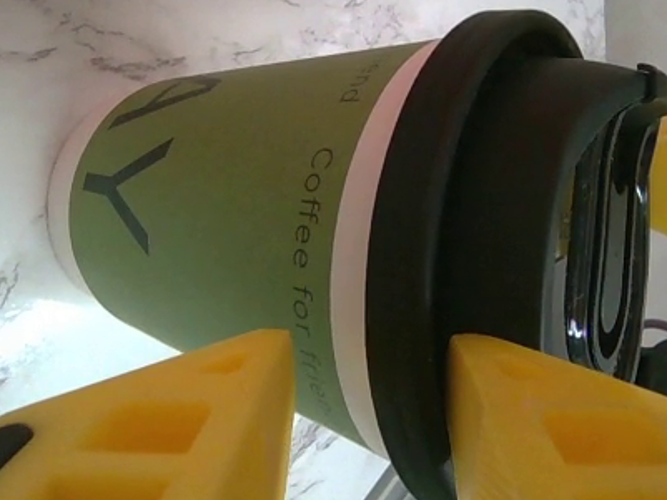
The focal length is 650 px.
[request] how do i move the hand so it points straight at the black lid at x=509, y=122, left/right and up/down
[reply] The end effector points straight at the black lid at x=509, y=122 after shifting 1.9 cm right and 3.1 cm up.
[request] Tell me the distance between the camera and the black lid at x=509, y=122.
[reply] The range from the camera to the black lid at x=509, y=122 is 9.4 cm.
